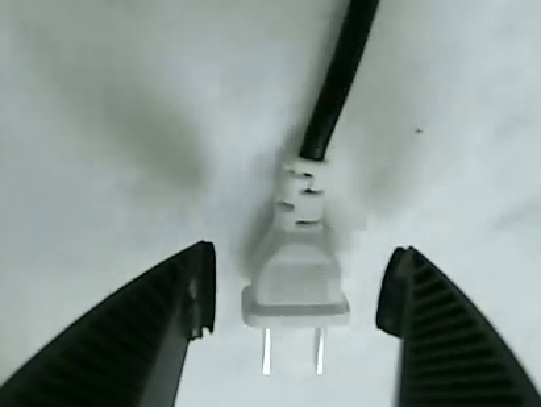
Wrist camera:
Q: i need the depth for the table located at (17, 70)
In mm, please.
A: 122mm.
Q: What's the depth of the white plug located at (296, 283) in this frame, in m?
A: 0.142m.
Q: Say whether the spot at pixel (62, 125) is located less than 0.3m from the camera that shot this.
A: Yes.
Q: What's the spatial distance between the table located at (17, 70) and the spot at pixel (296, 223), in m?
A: 0.070m.
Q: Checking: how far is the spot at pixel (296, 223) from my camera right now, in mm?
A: 140mm.
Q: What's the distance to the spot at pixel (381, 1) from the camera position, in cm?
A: 12.1cm.
